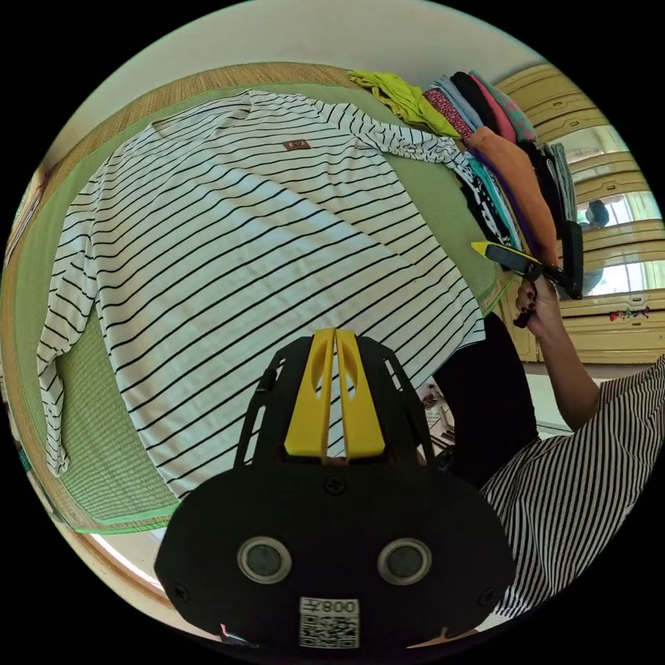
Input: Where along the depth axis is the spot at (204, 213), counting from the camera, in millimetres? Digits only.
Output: 189
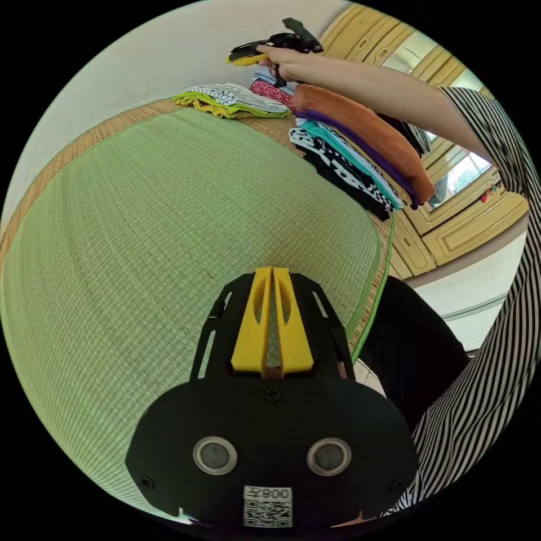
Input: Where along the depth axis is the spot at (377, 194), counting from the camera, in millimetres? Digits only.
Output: 355
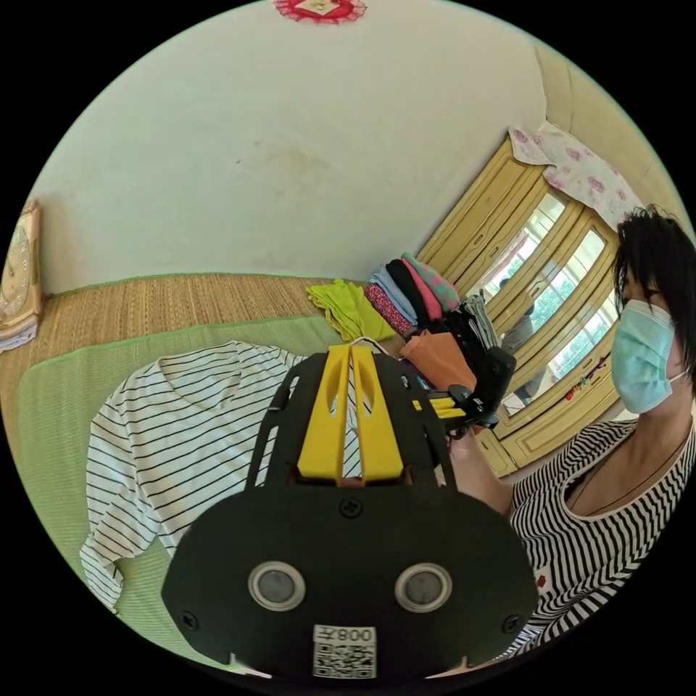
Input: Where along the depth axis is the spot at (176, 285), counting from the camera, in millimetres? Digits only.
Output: 540
